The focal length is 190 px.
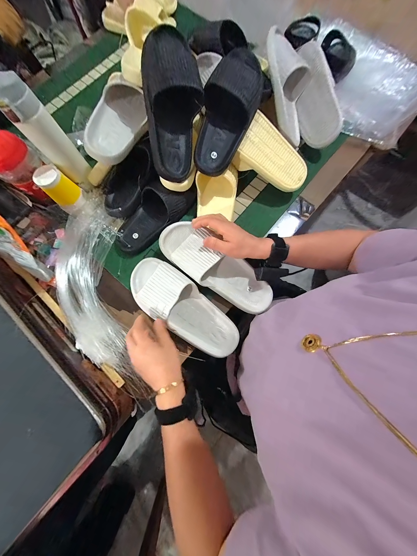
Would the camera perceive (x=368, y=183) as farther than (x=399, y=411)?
Yes

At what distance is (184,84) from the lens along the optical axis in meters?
0.348

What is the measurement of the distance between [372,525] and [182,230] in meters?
0.447

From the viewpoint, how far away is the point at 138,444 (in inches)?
39.05

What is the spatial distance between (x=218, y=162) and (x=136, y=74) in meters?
0.220

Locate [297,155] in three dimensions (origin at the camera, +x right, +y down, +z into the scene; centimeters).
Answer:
(21.0, -29.0, 44.3)

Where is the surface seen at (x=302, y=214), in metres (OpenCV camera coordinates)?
(0.247, -0.168, 0.493)

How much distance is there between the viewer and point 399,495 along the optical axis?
0.122 m

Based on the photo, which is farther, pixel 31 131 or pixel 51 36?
pixel 51 36

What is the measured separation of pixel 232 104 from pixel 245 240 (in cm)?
27.9

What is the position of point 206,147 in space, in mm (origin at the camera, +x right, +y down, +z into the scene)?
(-5, -290, 417)

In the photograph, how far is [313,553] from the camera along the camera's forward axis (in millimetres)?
141

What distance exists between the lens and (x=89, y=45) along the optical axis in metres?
0.679

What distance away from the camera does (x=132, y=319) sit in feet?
1.422

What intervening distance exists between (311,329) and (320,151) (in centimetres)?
51.5

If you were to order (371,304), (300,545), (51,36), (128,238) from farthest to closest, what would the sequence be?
(51,36) > (128,238) > (371,304) > (300,545)

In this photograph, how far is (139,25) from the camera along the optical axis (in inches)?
15.84

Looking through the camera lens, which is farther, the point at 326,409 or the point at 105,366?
the point at 105,366

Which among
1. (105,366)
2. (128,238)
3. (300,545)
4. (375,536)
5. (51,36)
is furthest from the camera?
(51,36)

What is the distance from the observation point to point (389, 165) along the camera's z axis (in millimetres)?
1243

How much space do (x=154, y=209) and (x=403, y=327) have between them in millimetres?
485

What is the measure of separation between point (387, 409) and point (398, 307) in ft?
0.329

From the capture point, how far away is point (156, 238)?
47.0 cm
